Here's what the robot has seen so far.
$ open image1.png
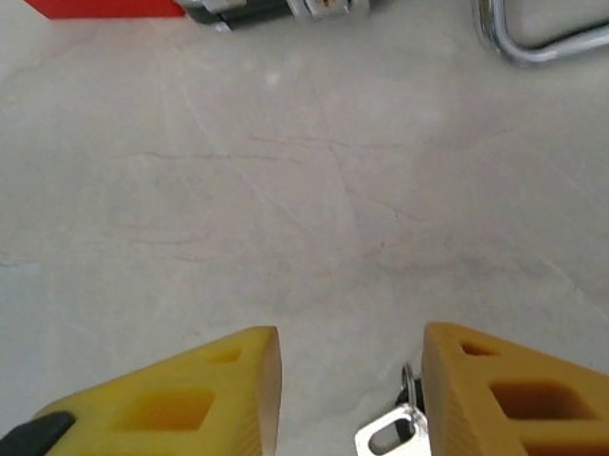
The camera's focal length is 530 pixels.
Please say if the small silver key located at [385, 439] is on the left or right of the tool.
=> right
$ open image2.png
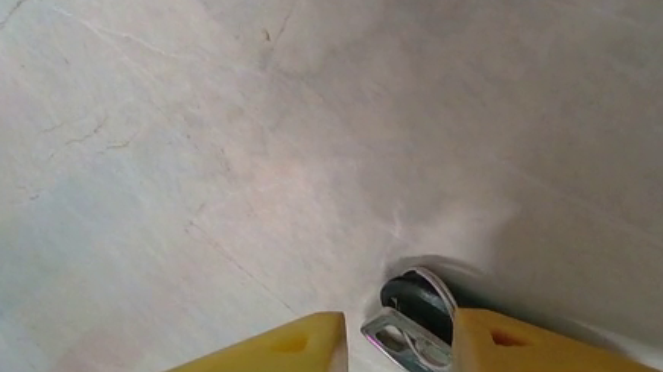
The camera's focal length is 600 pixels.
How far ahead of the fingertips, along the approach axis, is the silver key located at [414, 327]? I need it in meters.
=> 0.011 m
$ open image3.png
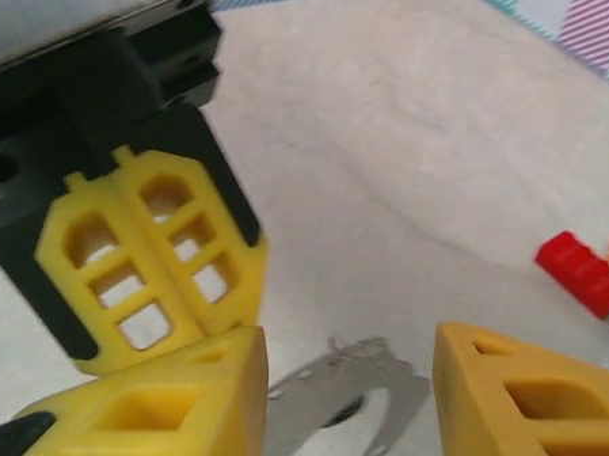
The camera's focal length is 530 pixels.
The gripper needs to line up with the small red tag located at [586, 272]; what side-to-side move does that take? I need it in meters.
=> 0.177 m right
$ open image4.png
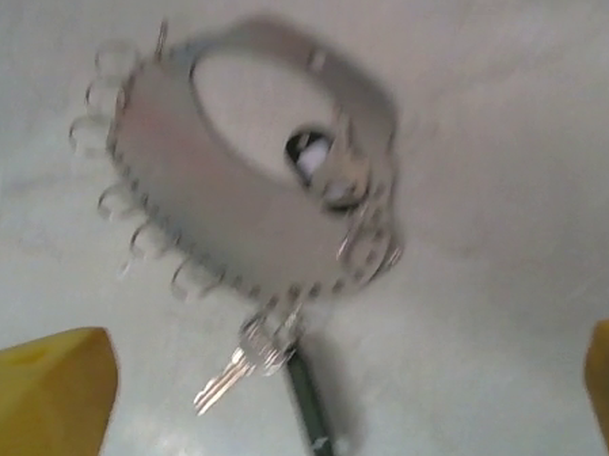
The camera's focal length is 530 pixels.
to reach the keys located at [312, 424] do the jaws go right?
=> nope
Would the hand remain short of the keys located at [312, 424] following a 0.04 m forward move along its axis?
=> yep
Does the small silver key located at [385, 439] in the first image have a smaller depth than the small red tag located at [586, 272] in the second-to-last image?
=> yep
